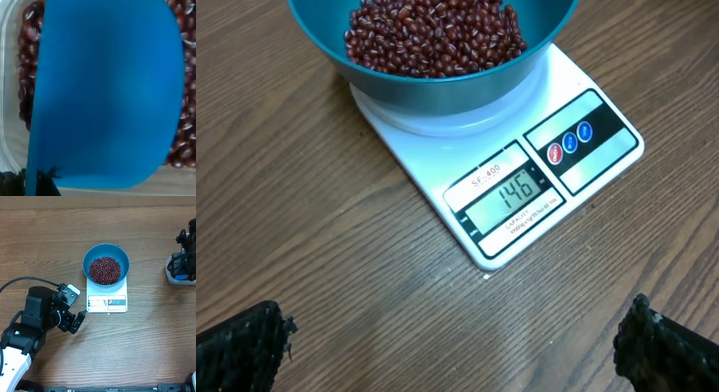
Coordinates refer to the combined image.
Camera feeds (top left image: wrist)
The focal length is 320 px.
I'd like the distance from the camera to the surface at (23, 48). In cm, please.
15.5 cm
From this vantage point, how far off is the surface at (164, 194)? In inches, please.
9.0 in
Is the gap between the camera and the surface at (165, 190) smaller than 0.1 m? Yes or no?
no
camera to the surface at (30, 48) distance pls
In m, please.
0.154 m
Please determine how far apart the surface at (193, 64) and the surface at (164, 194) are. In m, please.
0.100 m
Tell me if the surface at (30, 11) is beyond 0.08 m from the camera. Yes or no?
yes
